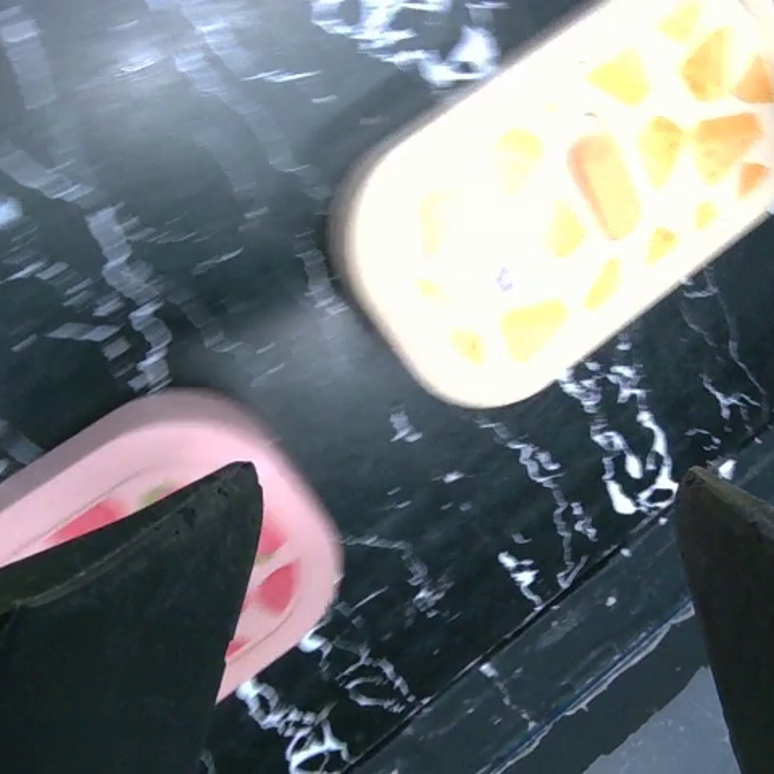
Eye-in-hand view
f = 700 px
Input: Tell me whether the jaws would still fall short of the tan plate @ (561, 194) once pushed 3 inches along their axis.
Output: yes
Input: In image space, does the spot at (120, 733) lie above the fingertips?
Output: No.
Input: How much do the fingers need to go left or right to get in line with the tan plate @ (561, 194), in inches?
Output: My estimate is 1.3 inches right.
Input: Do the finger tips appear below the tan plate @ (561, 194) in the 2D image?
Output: Yes.
